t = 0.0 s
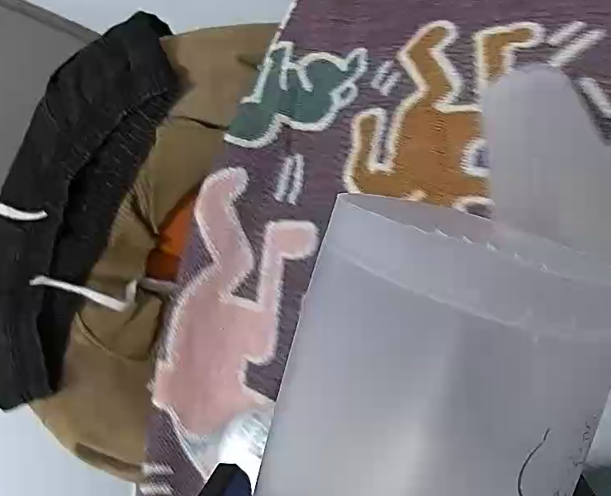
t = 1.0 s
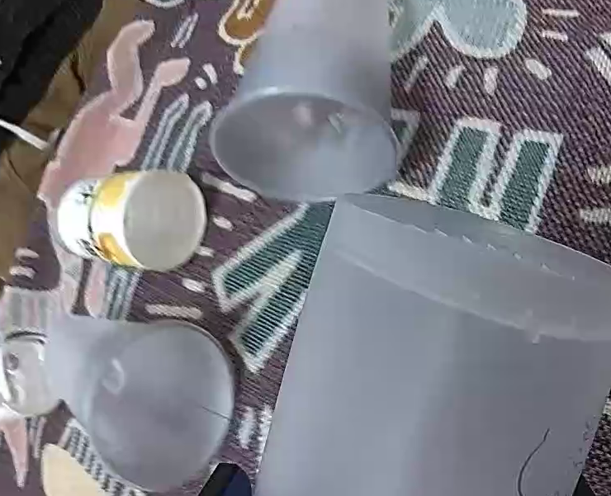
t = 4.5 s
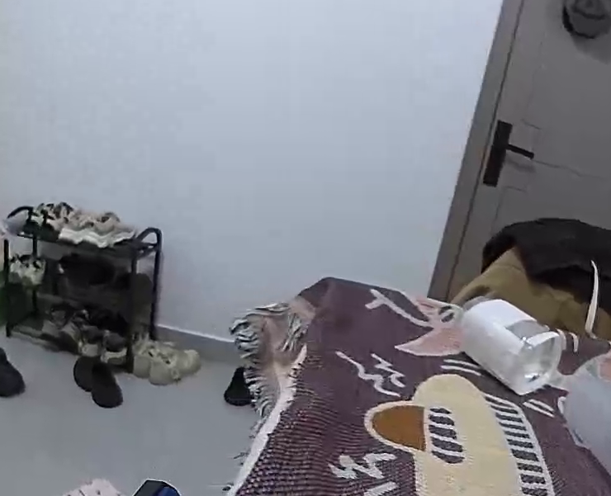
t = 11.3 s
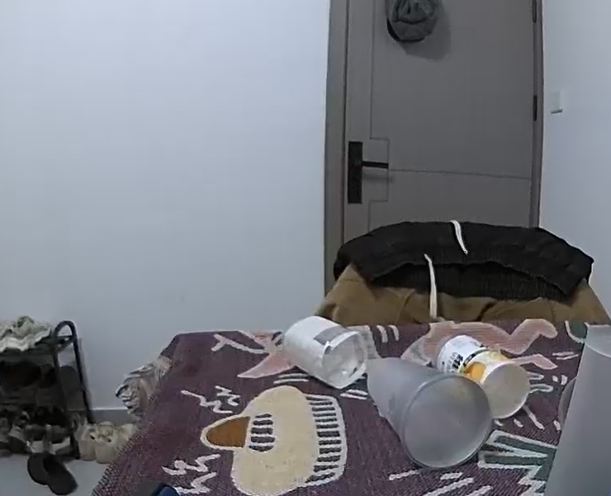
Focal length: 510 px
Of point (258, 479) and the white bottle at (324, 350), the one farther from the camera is the white bottle at (324, 350).
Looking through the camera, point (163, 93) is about 73 inches away.
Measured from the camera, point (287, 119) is 75 inches away.
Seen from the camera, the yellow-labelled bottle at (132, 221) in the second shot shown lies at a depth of 11 inches.
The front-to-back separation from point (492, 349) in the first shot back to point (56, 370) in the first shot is 18 inches.
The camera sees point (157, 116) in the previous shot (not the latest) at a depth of 73 inches.
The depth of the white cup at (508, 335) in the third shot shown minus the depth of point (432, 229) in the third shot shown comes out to -53 inches.
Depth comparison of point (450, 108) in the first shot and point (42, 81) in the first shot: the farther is point (42, 81) in the first shot.
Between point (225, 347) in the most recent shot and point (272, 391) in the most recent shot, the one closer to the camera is point (272, 391) in the most recent shot.
